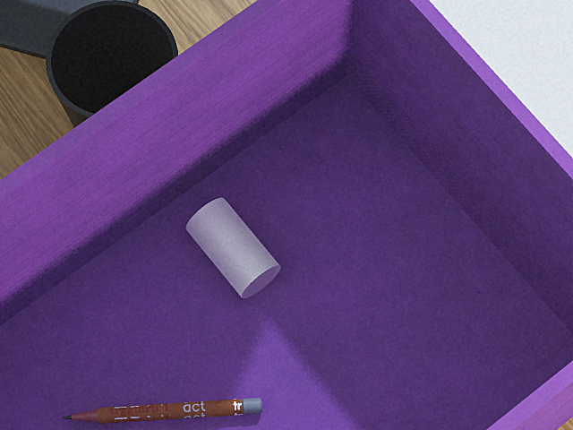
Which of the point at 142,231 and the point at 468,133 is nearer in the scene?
the point at 468,133

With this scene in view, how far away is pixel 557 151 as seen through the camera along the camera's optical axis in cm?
89.0

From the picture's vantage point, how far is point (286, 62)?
39.29 inches

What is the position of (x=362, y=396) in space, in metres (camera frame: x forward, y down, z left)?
(1.016, 0.107, -0.044)

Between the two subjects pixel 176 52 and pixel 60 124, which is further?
pixel 60 124

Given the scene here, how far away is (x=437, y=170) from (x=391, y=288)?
78 mm

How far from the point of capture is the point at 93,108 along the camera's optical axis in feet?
3.51

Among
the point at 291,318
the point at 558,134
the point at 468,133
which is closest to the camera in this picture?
the point at 468,133

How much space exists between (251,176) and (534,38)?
1149 mm

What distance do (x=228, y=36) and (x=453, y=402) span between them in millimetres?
263

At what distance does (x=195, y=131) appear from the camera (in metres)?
0.99

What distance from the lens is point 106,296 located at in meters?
1.03

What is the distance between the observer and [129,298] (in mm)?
1035

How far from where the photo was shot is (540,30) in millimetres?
2150

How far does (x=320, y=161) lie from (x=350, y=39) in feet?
0.26

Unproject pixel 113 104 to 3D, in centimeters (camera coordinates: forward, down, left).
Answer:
(89.6, -5.7, 9.0)

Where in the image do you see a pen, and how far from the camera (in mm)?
[170, 411], 1001 mm

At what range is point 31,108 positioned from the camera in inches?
42.52
